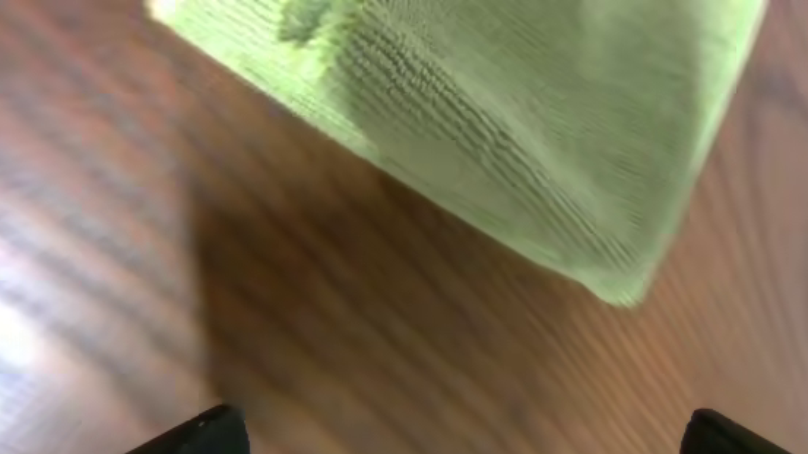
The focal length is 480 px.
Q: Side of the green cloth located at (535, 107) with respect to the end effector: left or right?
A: Right
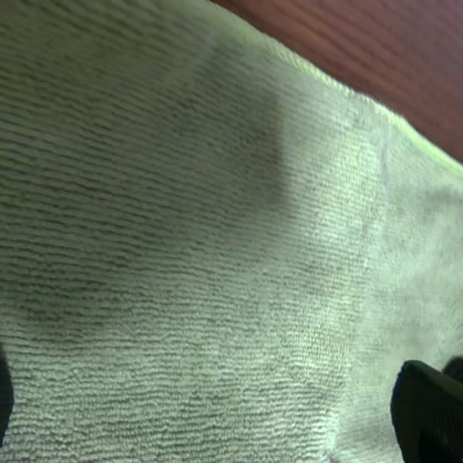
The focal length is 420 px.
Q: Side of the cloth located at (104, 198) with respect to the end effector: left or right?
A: Left
